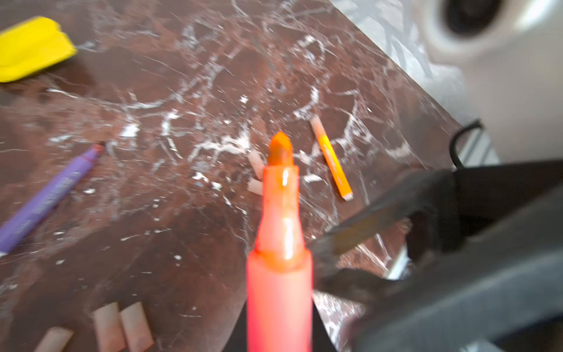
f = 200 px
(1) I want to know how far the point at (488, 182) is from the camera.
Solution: about 7.9 cm
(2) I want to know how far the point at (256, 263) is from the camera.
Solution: about 6.7 cm
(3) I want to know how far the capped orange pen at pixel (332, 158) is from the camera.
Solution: about 29.6 cm
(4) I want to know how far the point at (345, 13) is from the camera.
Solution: about 57.8 cm
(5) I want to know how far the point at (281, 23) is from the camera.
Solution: about 42.7 cm
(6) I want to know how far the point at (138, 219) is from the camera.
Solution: about 21.0 cm
